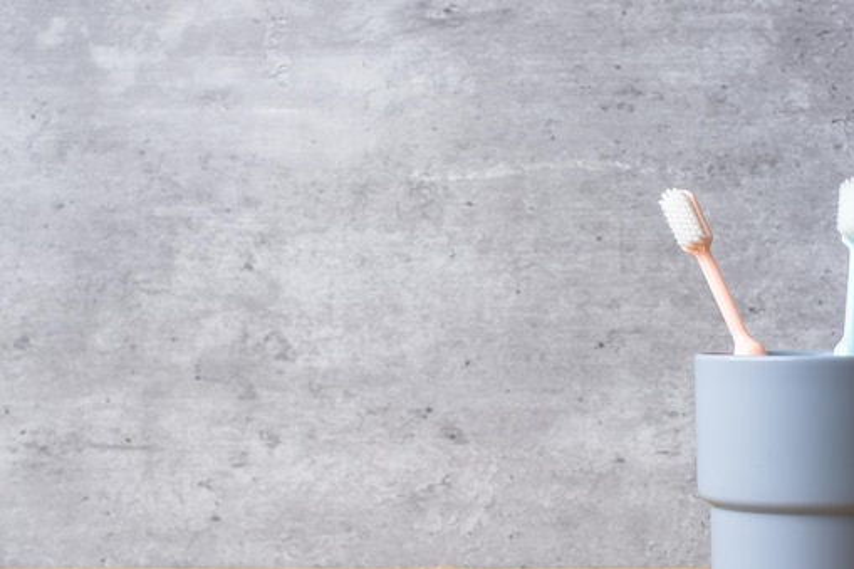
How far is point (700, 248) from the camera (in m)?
1.121
